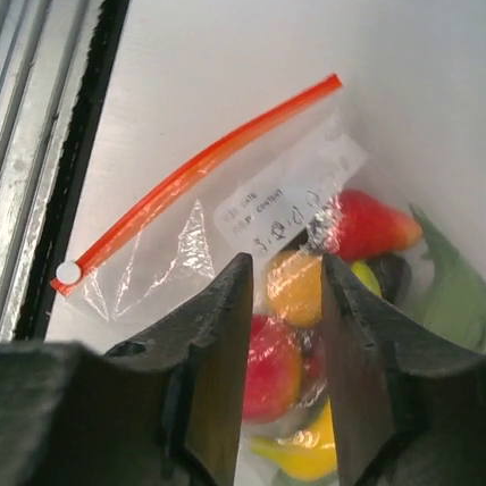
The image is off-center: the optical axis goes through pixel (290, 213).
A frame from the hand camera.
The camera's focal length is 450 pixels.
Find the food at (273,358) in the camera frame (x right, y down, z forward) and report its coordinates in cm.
(-1.2, 9.7, 29.5)
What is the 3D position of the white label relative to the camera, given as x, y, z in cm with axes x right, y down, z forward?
(-1.0, -0.6, 31.8)
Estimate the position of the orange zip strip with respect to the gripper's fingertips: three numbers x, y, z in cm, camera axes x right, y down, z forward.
(-5.9, -5.0, 15.6)
